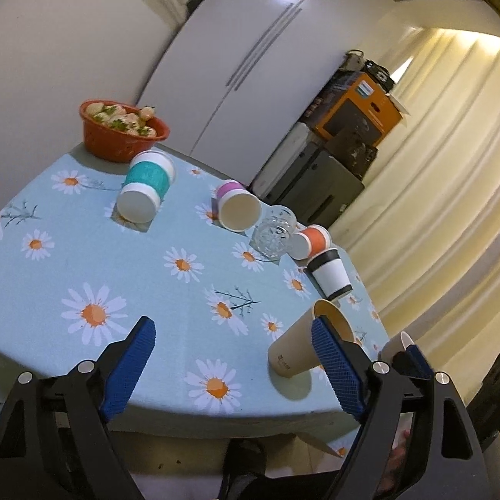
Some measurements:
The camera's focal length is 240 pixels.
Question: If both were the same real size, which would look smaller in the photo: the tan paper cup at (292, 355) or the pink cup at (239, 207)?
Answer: The pink cup

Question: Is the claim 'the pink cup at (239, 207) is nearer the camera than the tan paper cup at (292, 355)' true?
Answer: No

